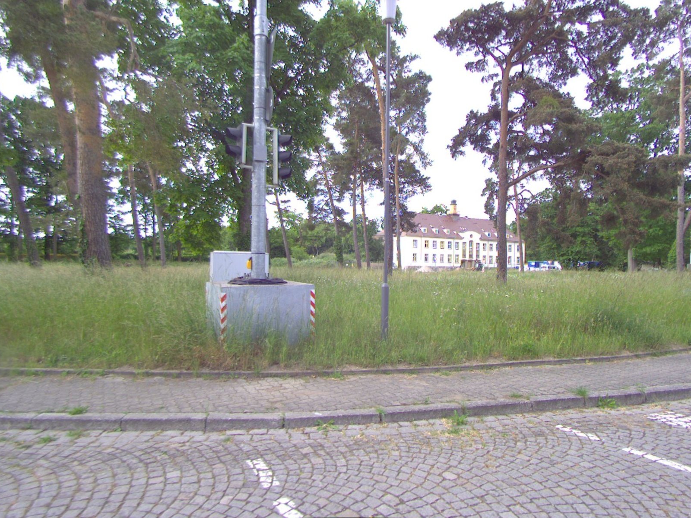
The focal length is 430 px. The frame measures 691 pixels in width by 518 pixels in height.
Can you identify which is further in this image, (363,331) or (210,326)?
(363,331)

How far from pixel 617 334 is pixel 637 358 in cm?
67

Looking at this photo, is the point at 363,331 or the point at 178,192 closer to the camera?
the point at 363,331

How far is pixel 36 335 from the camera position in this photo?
622 centimetres

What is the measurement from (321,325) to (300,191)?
14475 mm

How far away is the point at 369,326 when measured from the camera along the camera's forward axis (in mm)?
6614

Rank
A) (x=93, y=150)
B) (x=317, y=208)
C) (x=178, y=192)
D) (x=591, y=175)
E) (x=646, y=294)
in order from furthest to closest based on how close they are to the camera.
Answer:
1. (x=317, y=208)
2. (x=178, y=192)
3. (x=591, y=175)
4. (x=93, y=150)
5. (x=646, y=294)

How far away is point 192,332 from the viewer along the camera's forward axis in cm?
599

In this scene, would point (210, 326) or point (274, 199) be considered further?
point (274, 199)

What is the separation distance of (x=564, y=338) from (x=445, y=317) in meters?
1.95

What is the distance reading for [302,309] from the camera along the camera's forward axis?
642cm

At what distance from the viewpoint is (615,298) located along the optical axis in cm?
752

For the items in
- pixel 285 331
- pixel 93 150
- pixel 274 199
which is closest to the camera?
pixel 285 331

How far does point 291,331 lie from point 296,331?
200 mm

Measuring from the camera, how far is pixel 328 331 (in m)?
6.75

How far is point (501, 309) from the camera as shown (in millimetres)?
7829

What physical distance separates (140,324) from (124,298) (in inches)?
56.4

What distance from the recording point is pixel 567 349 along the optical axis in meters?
6.73

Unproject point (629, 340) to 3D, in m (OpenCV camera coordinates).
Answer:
(4.84, 1.34, 7.16)

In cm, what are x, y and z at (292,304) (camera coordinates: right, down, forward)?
(-80, 65, 641)

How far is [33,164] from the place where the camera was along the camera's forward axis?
71.7 m

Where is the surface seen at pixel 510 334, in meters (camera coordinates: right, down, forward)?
(2.69, 1.18, 6.88)

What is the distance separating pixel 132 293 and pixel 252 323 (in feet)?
6.68
